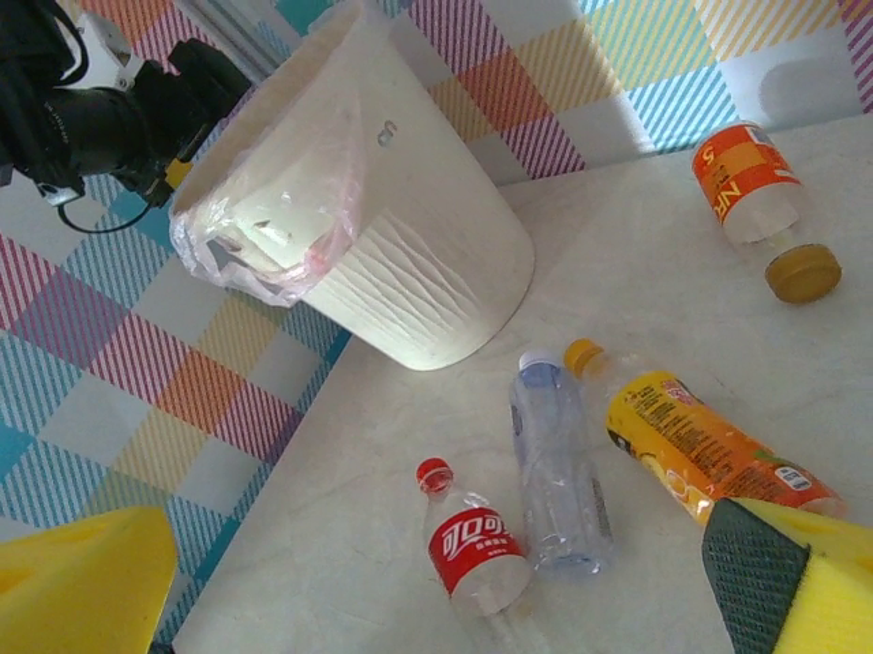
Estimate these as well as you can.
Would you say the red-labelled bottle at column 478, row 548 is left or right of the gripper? Right
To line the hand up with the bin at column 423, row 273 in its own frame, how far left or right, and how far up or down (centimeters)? Left: 1.0 cm / down: 10.1 cm
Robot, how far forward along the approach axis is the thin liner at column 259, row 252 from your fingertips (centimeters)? 37.5 cm
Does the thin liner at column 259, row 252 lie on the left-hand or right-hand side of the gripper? Left
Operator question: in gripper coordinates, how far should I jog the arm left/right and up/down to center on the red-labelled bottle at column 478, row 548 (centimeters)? Right: 3.0 cm / down: 22.5 cm
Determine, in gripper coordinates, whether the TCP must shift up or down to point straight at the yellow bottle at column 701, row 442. Down
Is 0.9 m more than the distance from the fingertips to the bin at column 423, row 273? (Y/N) Y
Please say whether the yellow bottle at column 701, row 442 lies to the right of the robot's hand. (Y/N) Y
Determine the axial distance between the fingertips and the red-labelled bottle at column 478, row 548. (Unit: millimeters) 195 mm
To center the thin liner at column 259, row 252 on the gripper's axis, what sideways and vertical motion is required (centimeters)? Left: 15.0 cm / down: 7.3 cm
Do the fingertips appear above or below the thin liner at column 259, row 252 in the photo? Below
